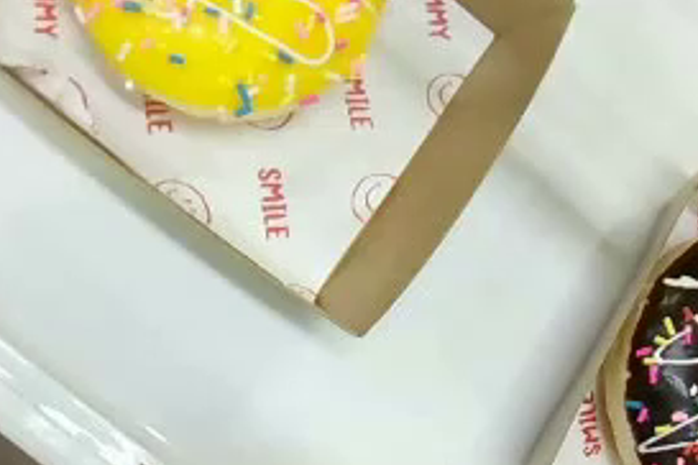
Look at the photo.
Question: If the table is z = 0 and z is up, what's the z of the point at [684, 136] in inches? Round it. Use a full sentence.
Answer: The point at [684, 136] is 0 inches above the table.

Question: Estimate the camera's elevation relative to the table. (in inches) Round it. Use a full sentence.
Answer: The lens's height over the table is 10 inches.

